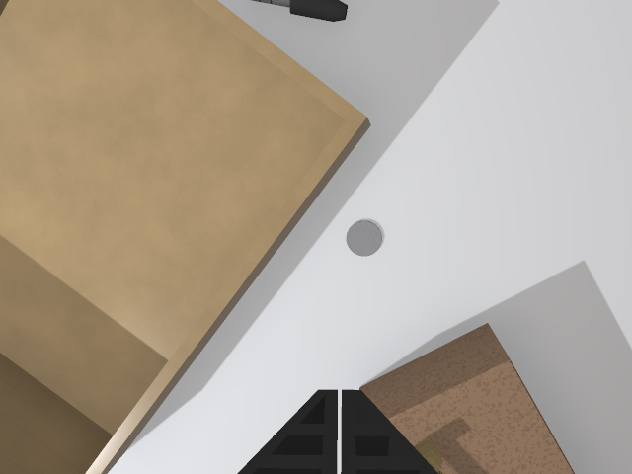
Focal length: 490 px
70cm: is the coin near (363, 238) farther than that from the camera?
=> No.
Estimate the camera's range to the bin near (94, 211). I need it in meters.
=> Maybe 0.354m.
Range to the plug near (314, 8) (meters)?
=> I'd estimate 0.301m.
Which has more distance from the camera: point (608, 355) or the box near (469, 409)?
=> That's point (608, 355).
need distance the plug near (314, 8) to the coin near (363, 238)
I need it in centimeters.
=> Roughly 14.9cm in a straight line.
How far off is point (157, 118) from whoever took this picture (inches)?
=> 13.2in from the camera.
